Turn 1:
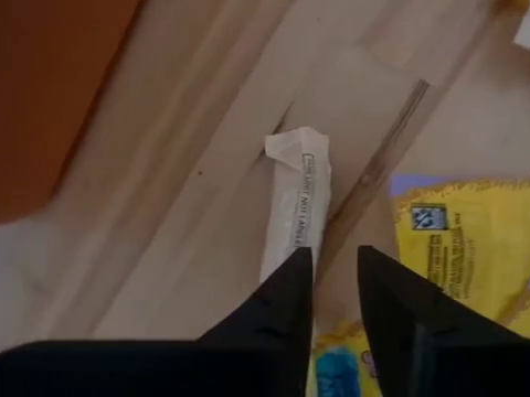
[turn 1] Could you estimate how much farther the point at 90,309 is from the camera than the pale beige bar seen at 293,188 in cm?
2.3 centimetres more distance.
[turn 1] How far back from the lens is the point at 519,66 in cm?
12.4 centimetres.
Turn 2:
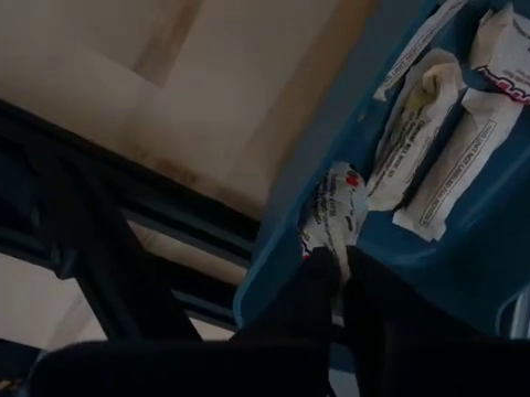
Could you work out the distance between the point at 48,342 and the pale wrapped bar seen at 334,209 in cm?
The distance is about 26.5 centimetres.
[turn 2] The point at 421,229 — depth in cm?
Looks like 18.9 centimetres.
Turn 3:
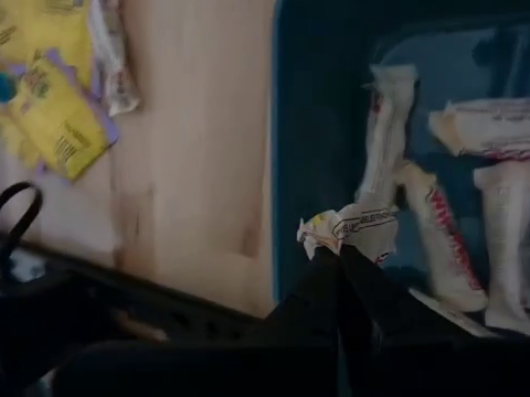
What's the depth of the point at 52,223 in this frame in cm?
Its depth is about 34.2 centimetres.
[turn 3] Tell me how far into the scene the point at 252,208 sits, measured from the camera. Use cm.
Looks like 23.6 centimetres.
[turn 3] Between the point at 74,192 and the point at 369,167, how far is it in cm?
Just about 25.9 centimetres.
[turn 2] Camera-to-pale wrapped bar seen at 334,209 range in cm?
Somewhere near 11.0 centimetres.
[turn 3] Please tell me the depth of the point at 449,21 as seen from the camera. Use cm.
15.7 centimetres.
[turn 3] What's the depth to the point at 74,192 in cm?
Estimated at 31.9 centimetres.
